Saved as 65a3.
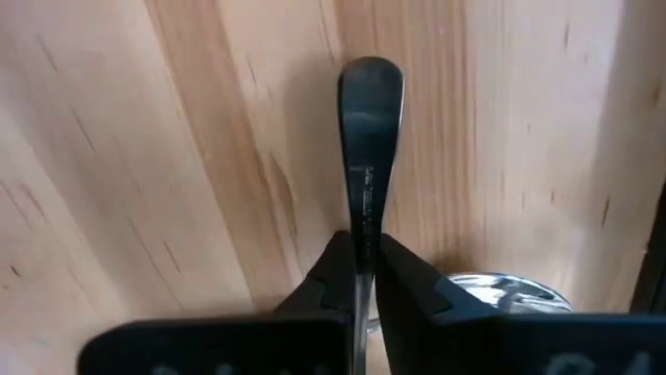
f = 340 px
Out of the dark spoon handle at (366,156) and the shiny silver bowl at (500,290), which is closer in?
The dark spoon handle.

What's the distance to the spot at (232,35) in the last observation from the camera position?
8.5 cm.

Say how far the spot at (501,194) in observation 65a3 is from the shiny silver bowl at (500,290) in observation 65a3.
3.6 cm.

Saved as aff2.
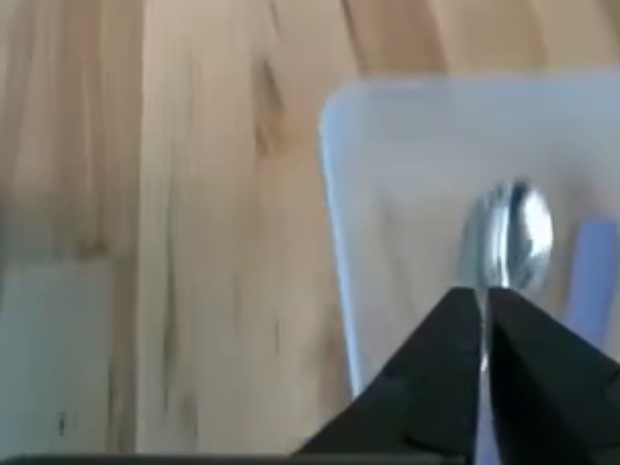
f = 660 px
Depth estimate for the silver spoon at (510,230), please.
23.9 cm.

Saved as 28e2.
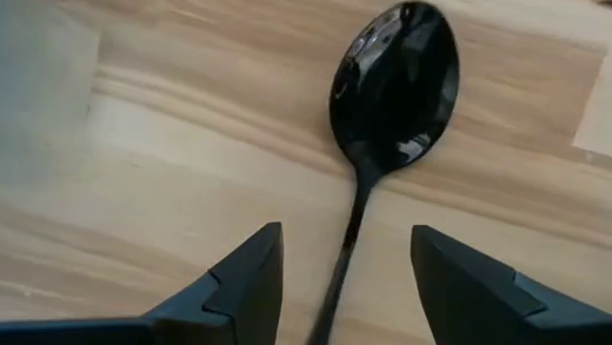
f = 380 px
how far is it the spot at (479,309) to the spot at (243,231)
9.5 cm.

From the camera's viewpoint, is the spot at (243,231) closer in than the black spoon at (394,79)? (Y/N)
N.

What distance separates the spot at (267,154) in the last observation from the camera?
14.0 cm.

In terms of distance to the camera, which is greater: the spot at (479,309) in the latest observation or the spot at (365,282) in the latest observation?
The spot at (365,282) in the latest observation.

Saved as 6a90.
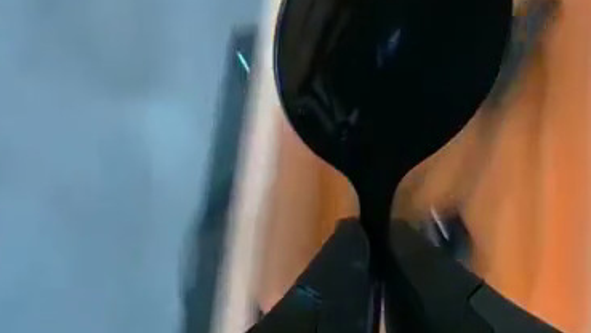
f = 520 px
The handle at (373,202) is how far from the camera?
9.8 cm.

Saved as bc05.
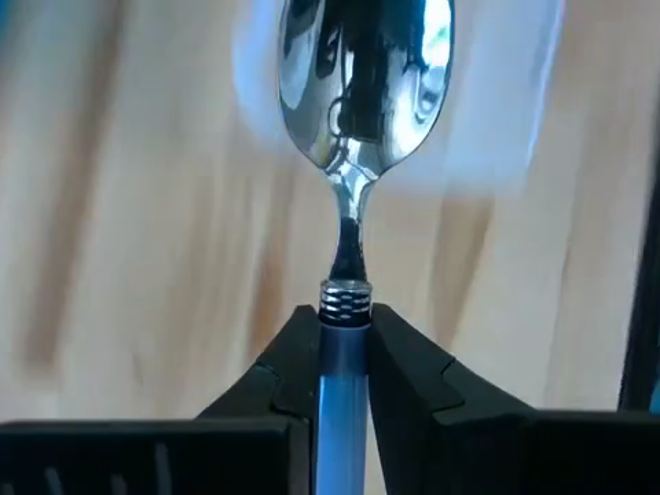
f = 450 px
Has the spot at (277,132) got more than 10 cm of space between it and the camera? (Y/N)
Y.

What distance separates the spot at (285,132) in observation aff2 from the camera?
27.5 cm.

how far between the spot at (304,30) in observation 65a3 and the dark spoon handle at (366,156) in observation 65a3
3.6 cm.

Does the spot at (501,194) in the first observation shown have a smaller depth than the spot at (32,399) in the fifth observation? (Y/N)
Y.

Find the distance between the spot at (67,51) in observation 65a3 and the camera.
8.3 cm.

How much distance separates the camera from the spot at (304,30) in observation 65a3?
8.6 cm.

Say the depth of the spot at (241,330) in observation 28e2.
6.2 cm.

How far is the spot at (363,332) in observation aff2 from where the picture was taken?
23.5 cm.

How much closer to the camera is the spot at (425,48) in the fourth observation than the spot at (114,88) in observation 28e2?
5.3 cm.

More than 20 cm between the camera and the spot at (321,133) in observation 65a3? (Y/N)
N.

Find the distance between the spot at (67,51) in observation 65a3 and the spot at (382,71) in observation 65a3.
7.8 cm.

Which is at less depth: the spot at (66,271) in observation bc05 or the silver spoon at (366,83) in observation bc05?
The silver spoon at (366,83) in observation bc05.

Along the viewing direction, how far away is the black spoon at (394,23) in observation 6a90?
8.8 cm.

